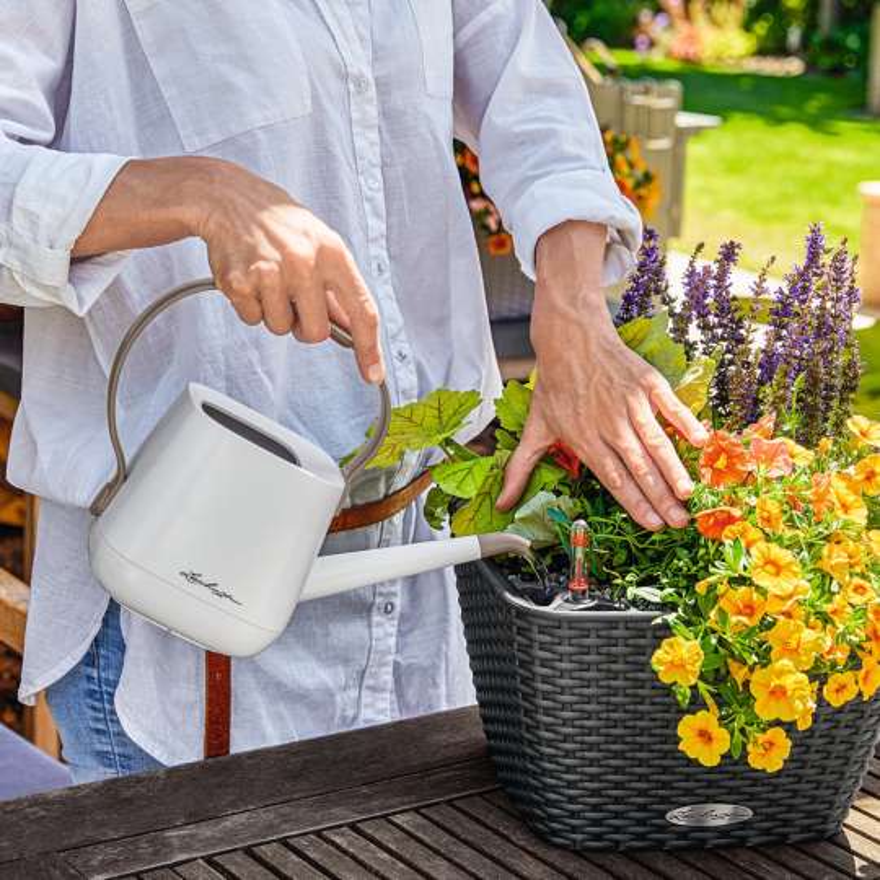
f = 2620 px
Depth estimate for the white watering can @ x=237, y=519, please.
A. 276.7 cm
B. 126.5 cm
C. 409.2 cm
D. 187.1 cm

D

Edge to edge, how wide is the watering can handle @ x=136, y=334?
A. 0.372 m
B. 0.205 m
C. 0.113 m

B

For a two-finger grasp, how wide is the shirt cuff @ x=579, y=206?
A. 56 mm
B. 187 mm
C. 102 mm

C

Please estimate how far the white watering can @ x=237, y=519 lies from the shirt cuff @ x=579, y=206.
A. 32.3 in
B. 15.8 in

B

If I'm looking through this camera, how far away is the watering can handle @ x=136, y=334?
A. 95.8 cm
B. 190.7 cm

B

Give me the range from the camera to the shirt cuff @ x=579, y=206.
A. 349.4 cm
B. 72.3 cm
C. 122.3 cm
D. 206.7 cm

D

